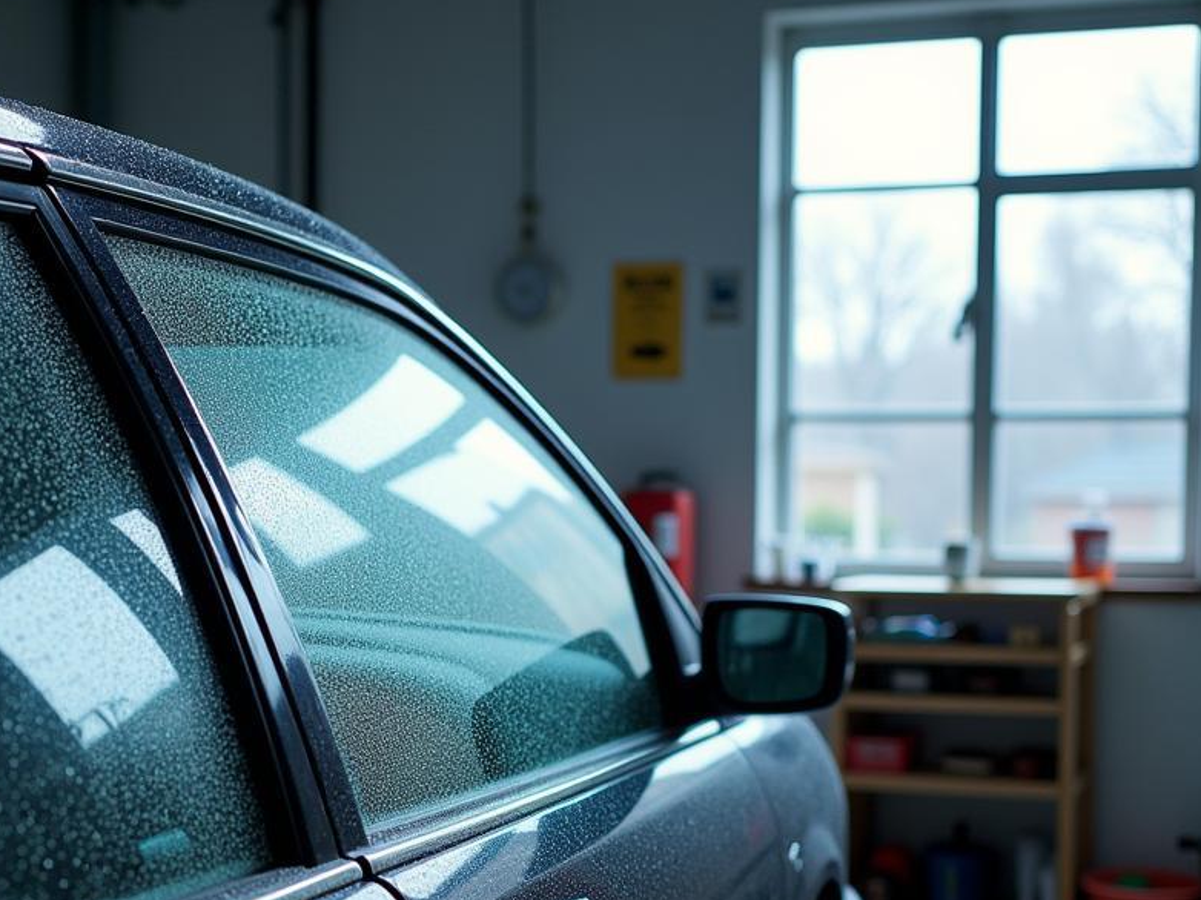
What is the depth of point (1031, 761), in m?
5.297
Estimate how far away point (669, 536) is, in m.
5.613
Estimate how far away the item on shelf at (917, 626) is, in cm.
534.0
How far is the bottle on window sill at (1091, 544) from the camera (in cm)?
547.3
